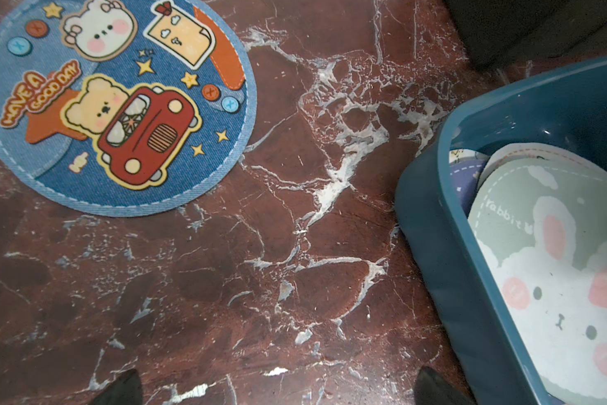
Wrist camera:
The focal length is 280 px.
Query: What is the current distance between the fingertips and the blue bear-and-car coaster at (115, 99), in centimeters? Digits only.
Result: 20.0
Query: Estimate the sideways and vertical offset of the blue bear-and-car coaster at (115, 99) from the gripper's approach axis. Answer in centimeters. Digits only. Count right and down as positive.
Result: [-11.4, -7.2]
